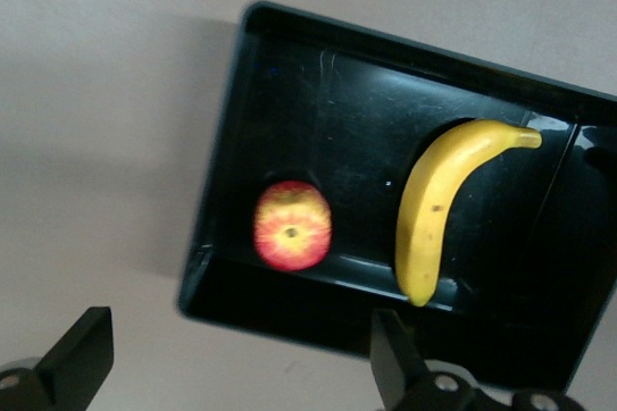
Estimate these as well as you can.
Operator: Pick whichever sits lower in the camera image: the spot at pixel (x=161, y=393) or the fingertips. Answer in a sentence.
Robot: In the camera image, the spot at pixel (x=161, y=393) appears lower than the fingertips.
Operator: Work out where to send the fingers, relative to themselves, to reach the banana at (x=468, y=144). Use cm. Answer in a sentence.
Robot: The move is 17.7 centimetres right, 6.2 centimetres up and 21.0 centimetres forward.
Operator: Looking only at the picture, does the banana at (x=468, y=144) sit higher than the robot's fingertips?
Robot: Yes.
